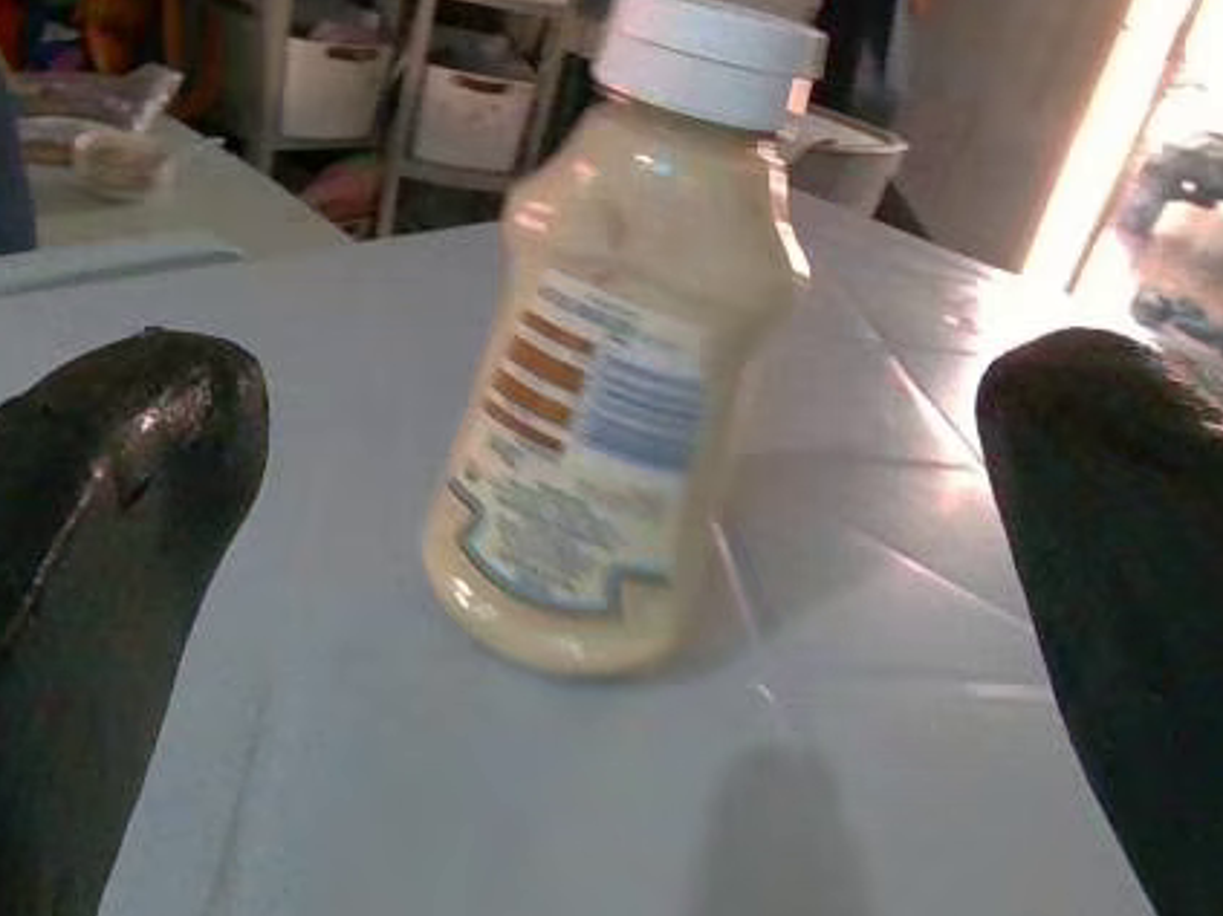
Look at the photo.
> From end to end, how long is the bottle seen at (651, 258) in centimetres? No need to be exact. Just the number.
13
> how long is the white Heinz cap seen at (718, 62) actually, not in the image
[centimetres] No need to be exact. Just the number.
3
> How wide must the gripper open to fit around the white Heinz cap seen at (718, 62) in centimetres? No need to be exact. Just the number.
2
